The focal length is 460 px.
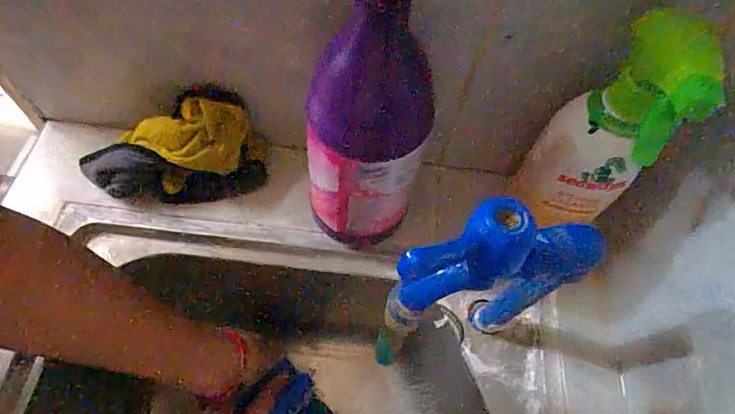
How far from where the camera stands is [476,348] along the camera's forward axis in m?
0.397

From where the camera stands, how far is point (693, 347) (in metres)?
0.303

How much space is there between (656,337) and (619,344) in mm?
38

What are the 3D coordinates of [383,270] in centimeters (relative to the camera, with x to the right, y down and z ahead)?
(1.5, 5.9, 42.7)

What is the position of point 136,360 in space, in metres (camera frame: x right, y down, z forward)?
(-0.198, 0.132, 0.394)

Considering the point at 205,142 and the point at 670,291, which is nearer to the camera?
the point at 670,291

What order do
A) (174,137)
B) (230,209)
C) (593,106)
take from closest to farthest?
(593,106) < (174,137) < (230,209)

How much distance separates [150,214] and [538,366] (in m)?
0.370

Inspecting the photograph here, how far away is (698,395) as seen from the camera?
296 millimetres

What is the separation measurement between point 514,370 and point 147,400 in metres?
0.312

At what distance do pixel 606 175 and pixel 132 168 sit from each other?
1.243 ft

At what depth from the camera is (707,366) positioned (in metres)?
0.289

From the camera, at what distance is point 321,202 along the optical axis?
0.369 metres

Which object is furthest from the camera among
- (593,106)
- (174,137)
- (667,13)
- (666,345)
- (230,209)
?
(230,209)

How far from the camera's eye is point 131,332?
15.27 inches

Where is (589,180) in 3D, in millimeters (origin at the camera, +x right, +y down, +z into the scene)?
(156, -18, 323)

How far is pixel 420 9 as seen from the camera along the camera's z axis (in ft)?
0.778

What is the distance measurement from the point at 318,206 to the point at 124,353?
20.4cm

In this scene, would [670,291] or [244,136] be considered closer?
[670,291]

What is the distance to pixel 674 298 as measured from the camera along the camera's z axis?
32.5cm

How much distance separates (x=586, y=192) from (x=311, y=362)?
0.386 meters

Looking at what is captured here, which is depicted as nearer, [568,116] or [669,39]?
[669,39]

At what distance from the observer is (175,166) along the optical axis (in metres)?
0.398
